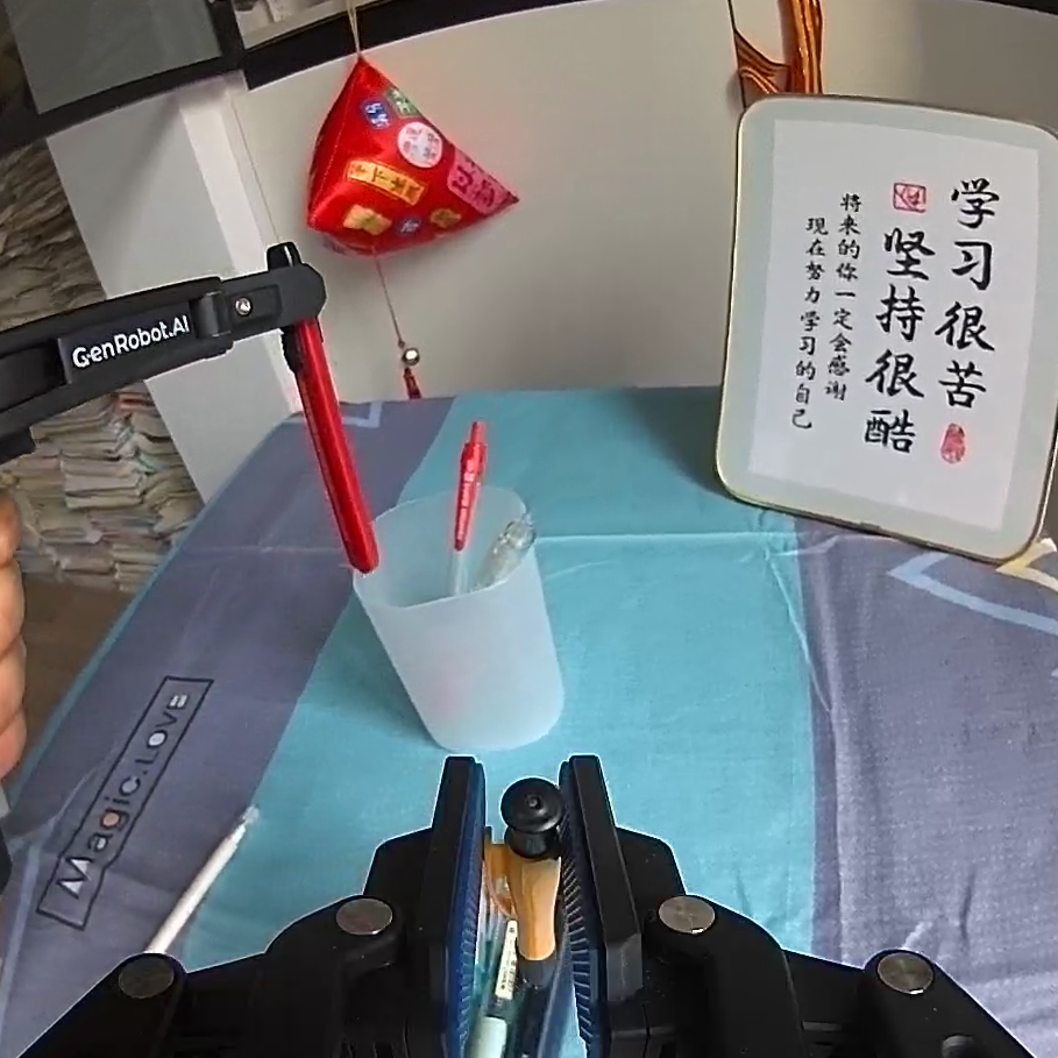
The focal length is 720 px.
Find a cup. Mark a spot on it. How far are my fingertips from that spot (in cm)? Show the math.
Where the fingertips would meet: at (524, 789), depth: about 12.9 cm
Cup: at (476, 660), depth: about 27.4 cm
Ahead = object depth - fingertip depth = 27.4 - 12.9 = 14.5 cm
Right of the fingertips: about -1.7 cm
Down from the fingertips: about -1.0 cm
Straight-line distance = sqrt(ahead^2 + right^2 + down^2) = sqrt(14.5^2 + (-1.7)^2 + (-1.0)^2) = 14.6 cm
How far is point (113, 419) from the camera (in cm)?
106.6
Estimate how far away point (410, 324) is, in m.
0.767
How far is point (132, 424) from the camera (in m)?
1.065
